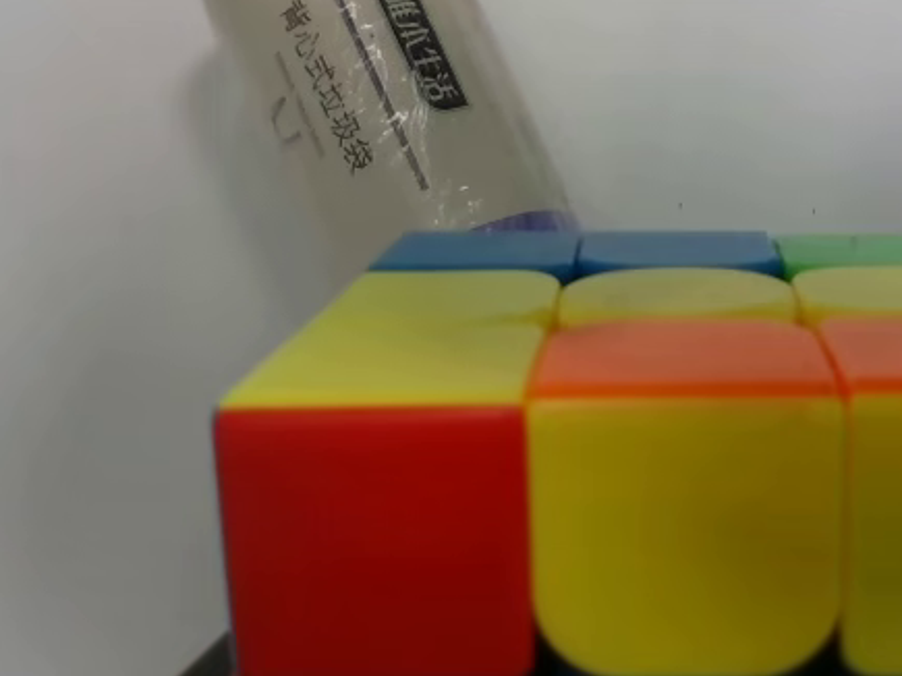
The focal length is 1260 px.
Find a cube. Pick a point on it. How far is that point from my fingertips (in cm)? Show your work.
Where the fingertips would meet: at (679, 632), depth: about 12.0 cm
Cube: at (683, 434), depth: about 7.2 cm
Forward = object depth - fingertip depth = 7.2 - 12.0 = -4.8 cm
Right of the fingertips: about -0.1 cm
Down from the fingertips: about -2.2 cm
Straight-line distance = sqrt(forward^2 + right^2 + down^2) = sqrt((-4.8)^2 + (-0.1)^2 + (-2.2)^2) = 5.3 cm
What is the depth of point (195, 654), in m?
0.329
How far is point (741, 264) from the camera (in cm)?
11.0
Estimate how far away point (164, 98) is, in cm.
35.1
